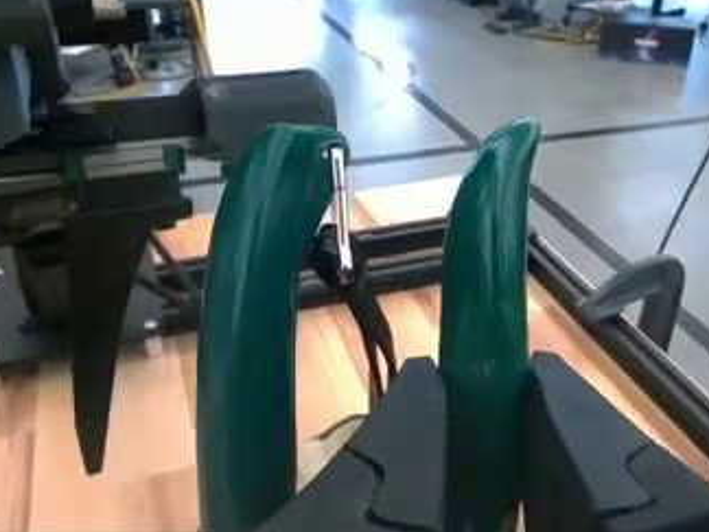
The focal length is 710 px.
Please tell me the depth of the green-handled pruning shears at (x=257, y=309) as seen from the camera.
~11.2cm
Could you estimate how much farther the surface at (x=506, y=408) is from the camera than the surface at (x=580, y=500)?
~2.2cm
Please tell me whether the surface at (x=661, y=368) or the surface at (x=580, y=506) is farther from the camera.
The surface at (x=661, y=368)
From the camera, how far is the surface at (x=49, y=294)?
~49.2cm
